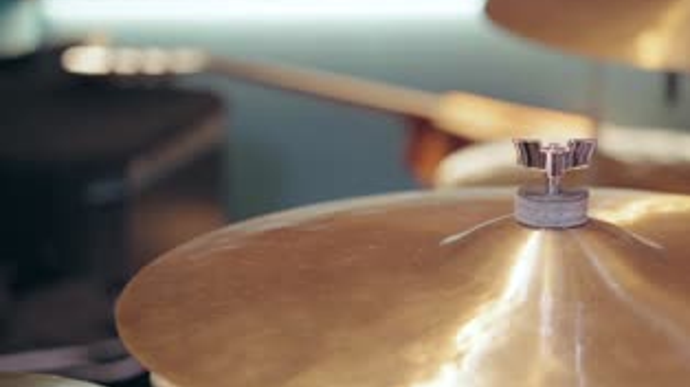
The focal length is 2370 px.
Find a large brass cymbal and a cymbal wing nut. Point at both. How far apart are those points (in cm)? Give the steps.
Large brass cymbal: at (552, 328), depth: about 122.5 cm
Cymbal wing nut: at (552, 194), depth: about 128.2 cm
Difference in the image plane: about 7.0 cm
Depth difference = 128.2 - 122.5 = 5.7 cm
Total distance = sqrt(difference in the image plane^2 + depth difference^2) = sqrt(7.0^2 + 5.7^2) = 9.0 cm
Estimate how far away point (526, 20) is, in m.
1.736
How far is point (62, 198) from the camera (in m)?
1.865
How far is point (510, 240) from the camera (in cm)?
127.2
